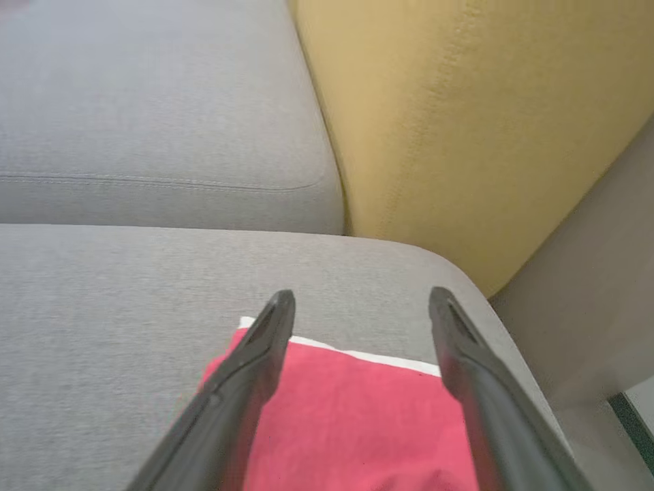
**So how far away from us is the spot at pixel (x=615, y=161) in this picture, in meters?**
0.415m.

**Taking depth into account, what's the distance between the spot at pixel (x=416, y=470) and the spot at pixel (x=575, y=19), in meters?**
0.377m.

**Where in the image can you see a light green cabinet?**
Light green cabinet not found.

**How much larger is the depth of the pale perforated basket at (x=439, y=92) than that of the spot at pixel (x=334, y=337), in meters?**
No pale perforated basket in this image.

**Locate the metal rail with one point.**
No metal rail in view.

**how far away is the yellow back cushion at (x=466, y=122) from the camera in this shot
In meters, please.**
0.339m.

